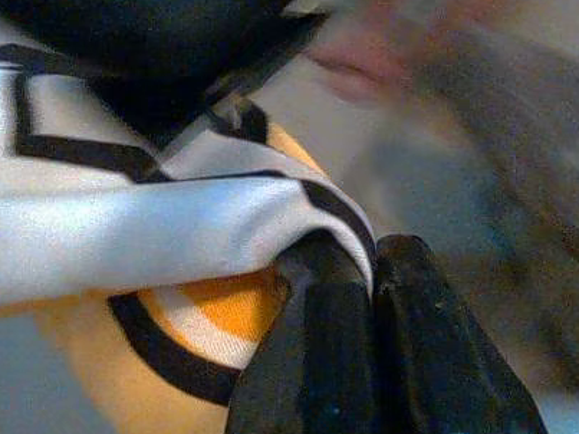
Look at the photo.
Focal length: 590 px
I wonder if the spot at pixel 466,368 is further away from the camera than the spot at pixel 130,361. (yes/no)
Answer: No.
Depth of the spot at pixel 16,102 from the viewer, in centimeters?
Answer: Around 11.1 centimetres.
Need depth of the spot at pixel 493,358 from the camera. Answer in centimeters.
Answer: Around 7.0 centimetres.
